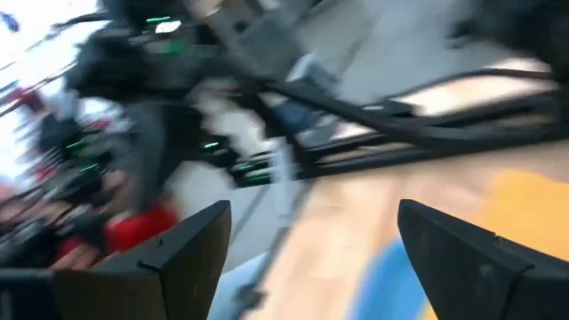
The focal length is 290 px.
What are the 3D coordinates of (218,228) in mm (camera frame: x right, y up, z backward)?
(-21, -21, -89)

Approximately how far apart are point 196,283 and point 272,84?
1.166 ft

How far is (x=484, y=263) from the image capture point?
66 mm

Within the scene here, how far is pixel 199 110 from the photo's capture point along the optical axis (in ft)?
0.821

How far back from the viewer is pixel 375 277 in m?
0.298

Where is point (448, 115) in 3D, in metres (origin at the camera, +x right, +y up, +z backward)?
(0.221, 0.063, -0.386)

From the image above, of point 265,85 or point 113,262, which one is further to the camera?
point 265,85

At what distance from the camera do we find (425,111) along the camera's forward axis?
462 millimetres

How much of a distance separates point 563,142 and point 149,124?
0.392m

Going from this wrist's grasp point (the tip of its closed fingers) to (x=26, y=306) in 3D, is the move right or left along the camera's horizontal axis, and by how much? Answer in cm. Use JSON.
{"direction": "left", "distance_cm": 4.4}

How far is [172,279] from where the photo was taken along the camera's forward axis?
0.064 m

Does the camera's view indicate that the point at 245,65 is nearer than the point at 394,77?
Yes

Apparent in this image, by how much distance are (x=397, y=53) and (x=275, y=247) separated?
2575 mm

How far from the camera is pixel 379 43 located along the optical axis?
3.035 meters

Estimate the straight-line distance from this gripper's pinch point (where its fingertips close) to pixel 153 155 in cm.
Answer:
16.6

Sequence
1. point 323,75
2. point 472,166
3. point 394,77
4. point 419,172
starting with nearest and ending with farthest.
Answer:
1. point 472,166
2. point 419,172
3. point 323,75
4. point 394,77

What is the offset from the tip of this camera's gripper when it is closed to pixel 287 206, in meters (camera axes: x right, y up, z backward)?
(-0.007, -0.057, -0.373)

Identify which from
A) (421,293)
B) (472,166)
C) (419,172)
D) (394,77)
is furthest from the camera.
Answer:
(394,77)

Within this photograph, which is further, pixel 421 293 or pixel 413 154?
pixel 413 154

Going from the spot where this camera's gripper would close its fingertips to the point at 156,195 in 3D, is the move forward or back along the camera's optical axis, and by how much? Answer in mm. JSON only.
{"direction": "forward", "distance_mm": 111}

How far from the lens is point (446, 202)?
1.058ft

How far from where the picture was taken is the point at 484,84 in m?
0.415

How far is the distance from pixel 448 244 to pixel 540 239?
23.9cm

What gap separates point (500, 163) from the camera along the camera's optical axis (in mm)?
313

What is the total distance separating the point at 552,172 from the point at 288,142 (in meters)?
0.333

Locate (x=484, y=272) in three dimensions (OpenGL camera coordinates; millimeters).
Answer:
(46, -26, -66)

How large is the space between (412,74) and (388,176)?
2008mm
